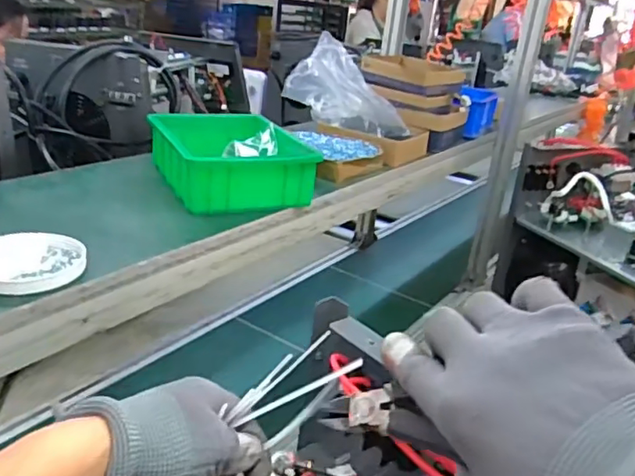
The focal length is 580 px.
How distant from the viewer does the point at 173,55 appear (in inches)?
53.33

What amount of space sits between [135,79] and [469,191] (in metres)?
1.584

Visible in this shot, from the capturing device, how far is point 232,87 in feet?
5.289

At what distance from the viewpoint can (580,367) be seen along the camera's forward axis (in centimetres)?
23.0

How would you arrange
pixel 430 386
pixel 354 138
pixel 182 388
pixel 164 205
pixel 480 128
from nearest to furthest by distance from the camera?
1. pixel 430 386
2. pixel 182 388
3. pixel 164 205
4. pixel 354 138
5. pixel 480 128

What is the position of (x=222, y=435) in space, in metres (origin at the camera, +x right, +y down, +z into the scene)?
(-0.050, 0.103, 0.306)

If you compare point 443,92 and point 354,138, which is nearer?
point 354,138

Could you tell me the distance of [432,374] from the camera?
0.268 metres

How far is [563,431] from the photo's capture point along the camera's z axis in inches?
8.52

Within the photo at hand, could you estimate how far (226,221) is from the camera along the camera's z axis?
72.0 centimetres

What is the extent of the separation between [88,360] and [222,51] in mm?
926

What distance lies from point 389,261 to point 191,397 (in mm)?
1480

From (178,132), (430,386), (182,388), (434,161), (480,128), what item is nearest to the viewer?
(430,386)

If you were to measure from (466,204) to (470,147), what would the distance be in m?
0.959

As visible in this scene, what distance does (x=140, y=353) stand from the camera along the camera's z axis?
43.55 inches

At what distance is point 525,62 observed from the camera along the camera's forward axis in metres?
1.324

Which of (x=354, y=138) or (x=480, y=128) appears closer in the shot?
(x=354, y=138)

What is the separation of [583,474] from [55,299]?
1.449 ft

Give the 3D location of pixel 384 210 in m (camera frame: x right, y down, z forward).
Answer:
(0.229, -0.094, 1.982)

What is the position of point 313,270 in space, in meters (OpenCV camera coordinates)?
(-0.010, 0.087, 1.564)

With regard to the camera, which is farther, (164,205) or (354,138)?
(354,138)

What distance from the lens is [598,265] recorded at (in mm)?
1001

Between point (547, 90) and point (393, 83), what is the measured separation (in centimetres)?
127.9
